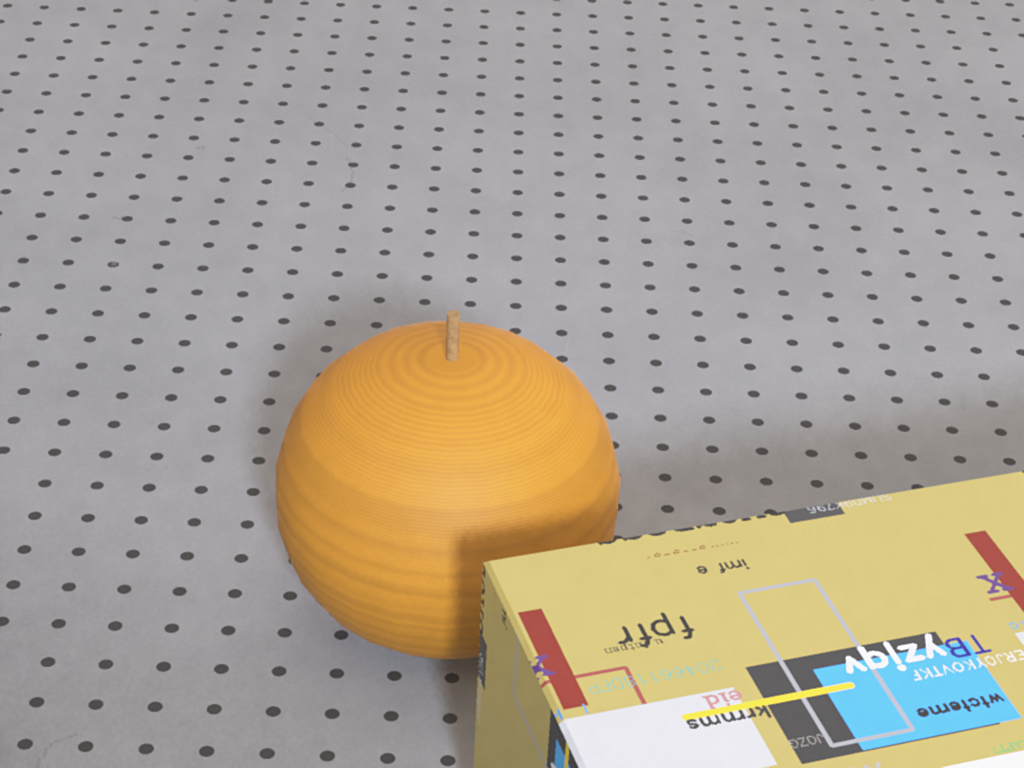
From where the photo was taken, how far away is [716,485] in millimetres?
486

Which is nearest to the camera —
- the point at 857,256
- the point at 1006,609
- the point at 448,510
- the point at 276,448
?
the point at 1006,609

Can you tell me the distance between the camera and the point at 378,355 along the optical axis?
41.4 cm

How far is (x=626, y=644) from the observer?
0.344 metres

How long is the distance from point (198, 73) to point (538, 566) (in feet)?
1.067

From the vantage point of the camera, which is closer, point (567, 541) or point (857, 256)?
point (567, 541)

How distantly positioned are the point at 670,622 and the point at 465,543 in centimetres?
5.9

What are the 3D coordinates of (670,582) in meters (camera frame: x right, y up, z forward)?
(0.027, -0.033, 0.357)

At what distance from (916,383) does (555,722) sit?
220 mm

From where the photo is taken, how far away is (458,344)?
40.8 cm

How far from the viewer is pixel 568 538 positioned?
1.330ft

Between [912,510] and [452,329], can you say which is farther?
[452,329]

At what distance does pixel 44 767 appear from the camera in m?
0.405

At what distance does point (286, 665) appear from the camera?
43.1 cm

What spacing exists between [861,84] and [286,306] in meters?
0.214

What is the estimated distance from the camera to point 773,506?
1.578 ft

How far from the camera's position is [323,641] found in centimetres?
43.7

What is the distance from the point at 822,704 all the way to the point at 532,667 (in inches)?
1.81

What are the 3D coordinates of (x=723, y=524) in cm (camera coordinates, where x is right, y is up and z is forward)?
(3.7, -2.4, 37.1)

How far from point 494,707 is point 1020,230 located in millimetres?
280

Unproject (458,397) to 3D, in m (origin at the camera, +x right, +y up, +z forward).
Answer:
(-0.010, -0.003, 0.402)

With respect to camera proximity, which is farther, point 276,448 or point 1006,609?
point 276,448

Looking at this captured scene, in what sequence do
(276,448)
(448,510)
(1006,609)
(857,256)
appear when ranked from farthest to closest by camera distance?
(857,256), (276,448), (448,510), (1006,609)
